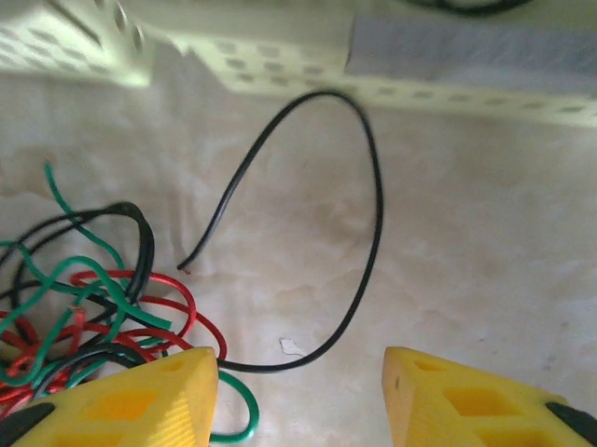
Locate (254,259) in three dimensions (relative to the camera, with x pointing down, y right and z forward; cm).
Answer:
(1.5, -2.1, 17.5)

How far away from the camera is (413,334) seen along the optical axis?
170 millimetres

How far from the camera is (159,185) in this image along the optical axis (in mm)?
179

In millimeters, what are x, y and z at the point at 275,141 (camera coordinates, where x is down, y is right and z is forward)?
(-41, -11, 175)

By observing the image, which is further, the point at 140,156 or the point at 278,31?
the point at 140,156

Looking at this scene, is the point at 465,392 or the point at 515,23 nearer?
the point at 465,392

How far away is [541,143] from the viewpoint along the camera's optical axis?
0.167 m

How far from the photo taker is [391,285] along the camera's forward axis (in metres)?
0.171

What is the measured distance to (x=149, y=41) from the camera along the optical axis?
167 millimetres

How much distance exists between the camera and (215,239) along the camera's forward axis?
0.177m

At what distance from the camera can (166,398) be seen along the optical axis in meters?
0.066

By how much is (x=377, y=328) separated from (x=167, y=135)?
13.7 cm

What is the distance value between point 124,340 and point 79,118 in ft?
0.366

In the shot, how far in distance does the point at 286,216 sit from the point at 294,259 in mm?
21

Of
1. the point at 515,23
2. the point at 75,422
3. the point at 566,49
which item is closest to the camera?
the point at 75,422

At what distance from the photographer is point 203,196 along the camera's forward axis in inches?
6.97

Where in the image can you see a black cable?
(379, 191)
